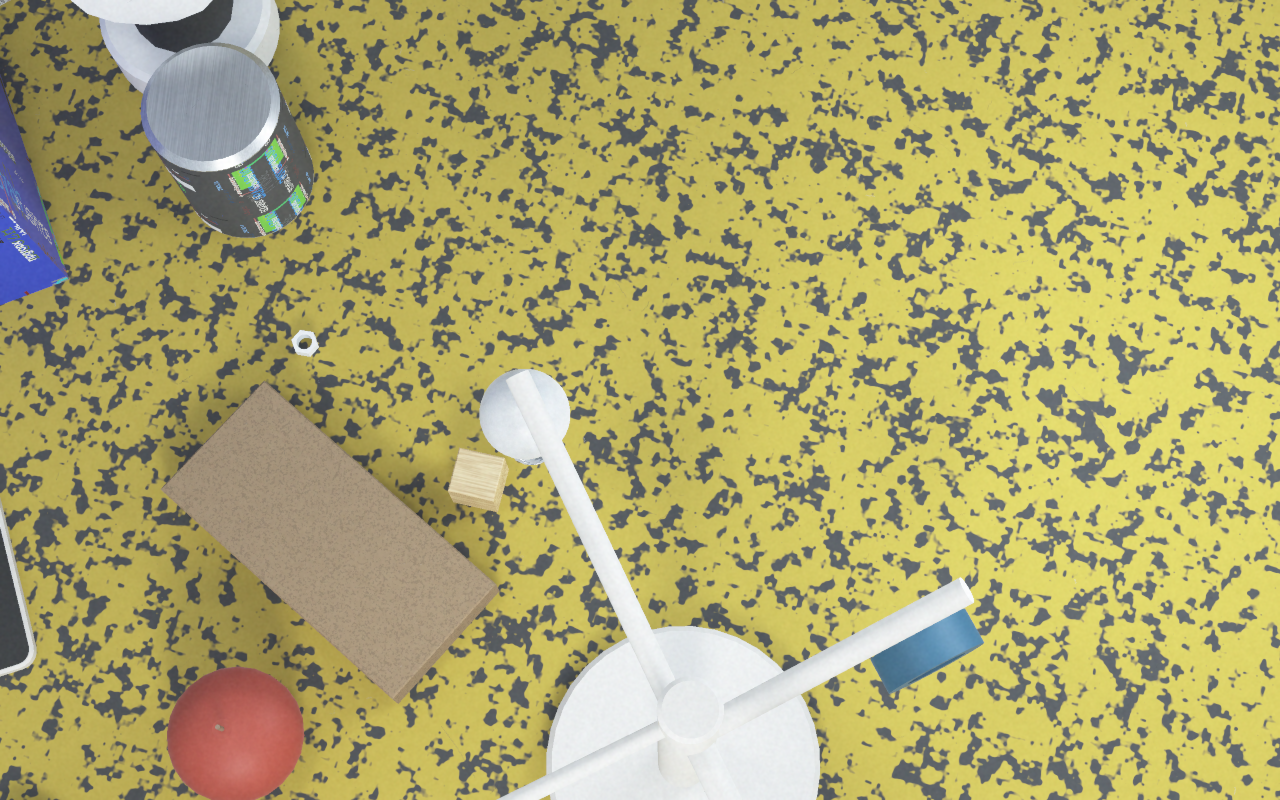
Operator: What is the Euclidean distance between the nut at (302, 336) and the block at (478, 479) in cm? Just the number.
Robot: 14.0
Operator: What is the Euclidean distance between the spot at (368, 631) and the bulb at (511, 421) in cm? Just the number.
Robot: 19.6
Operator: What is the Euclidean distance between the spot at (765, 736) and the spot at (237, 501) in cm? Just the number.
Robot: 31.2
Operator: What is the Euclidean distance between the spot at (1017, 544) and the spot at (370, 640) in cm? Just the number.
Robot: 35.7
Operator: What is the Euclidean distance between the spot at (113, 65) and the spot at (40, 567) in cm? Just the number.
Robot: 30.2
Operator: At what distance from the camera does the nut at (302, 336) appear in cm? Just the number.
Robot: 108.1
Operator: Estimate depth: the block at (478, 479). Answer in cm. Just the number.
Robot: 103.1
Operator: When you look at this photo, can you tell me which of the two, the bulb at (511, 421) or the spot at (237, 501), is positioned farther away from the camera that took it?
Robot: spot at (237, 501)
